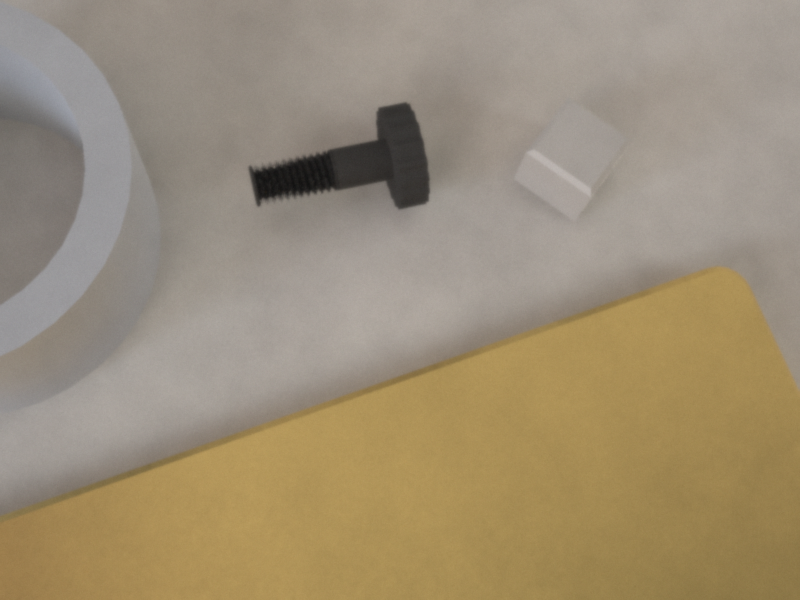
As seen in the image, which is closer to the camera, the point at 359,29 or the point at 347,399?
the point at 347,399

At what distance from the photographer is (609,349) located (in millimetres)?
280

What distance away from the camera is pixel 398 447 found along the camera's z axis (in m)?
0.27

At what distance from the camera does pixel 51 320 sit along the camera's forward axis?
0.770 feet

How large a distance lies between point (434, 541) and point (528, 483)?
1.13 inches

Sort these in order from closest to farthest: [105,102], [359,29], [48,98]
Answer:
[105,102], [48,98], [359,29]

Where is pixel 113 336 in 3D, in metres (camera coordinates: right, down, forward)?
(-0.076, 0.010, 0.273)

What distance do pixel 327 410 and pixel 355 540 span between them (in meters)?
0.03

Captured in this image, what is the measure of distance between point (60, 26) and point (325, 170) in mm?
97

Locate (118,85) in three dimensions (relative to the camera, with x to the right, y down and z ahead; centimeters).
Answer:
(-8.3, -6.3, 30.4)

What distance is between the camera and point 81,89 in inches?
9.87

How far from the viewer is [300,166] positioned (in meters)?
0.28

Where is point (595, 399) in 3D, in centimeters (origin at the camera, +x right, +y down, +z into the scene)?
(5.2, 2.7, 27.6)

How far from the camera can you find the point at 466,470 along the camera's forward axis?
0.27 m

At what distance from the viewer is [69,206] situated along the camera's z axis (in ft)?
0.96

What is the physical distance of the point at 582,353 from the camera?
280 millimetres

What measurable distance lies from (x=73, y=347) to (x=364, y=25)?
0.436 feet

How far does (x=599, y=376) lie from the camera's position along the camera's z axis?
27.8 cm

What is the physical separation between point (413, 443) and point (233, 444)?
46 mm

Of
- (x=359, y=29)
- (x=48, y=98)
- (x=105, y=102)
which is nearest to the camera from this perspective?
(x=105, y=102)

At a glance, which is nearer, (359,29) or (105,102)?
(105,102)

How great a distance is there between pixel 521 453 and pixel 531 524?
18 millimetres
